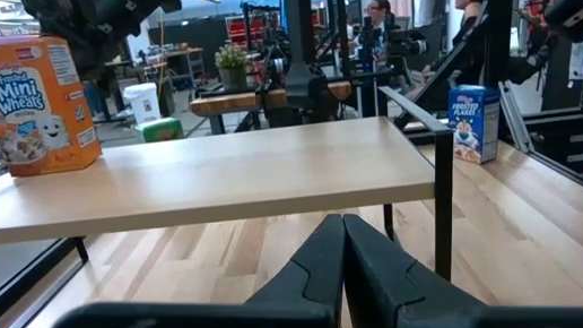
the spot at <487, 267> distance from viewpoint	36.7 cm
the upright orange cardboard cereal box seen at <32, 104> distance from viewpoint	34.7 cm
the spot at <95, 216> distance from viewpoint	25.8 cm
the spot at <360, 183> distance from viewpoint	25.1 cm
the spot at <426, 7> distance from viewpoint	300.2 cm
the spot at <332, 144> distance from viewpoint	35.0 cm
